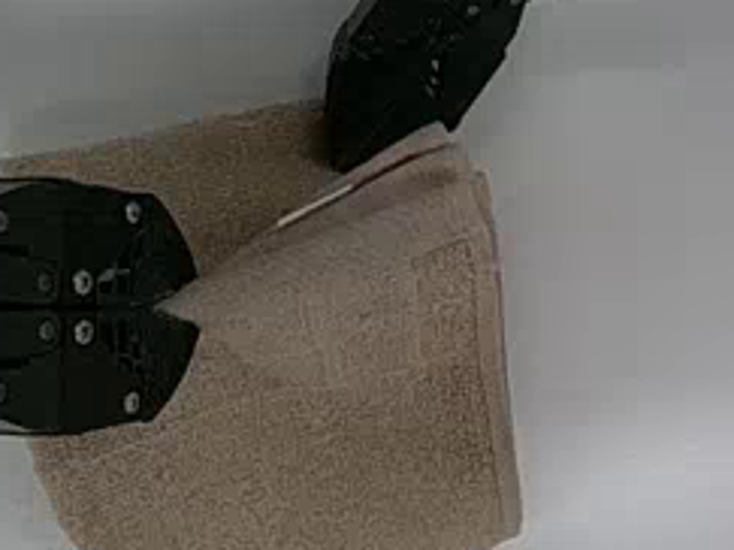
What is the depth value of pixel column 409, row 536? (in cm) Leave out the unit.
28.4
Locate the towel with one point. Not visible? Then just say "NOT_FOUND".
column 327, row 457
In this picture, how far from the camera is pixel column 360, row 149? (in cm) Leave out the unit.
26.0
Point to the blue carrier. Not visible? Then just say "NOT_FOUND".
NOT_FOUND
